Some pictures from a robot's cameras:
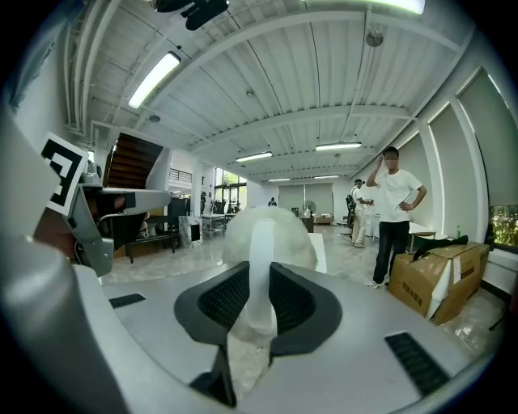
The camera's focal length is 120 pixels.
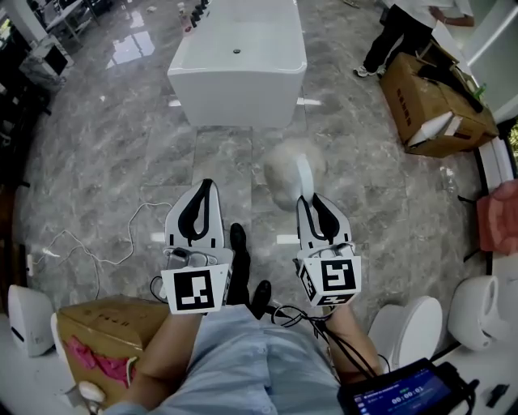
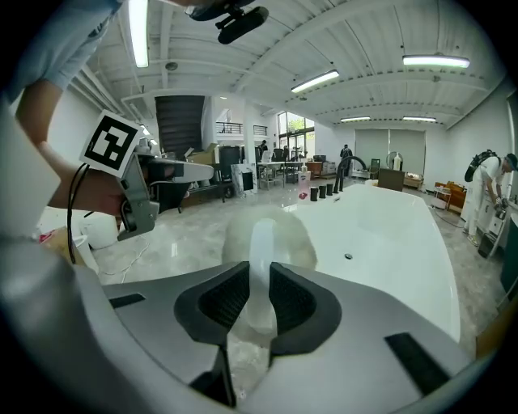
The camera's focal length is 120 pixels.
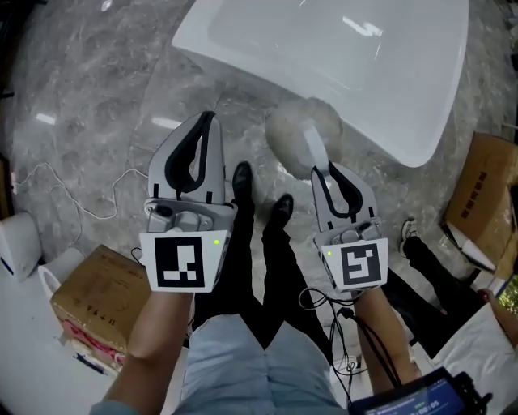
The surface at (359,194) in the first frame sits 270 cm from the camera.
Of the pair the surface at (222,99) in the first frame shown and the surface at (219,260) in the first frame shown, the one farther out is the surface at (219,260) in the first frame shown.
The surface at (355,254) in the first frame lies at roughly 219 cm from the camera.
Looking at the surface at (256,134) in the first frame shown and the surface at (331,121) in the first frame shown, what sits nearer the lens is the surface at (331,121) in the first frame shown.
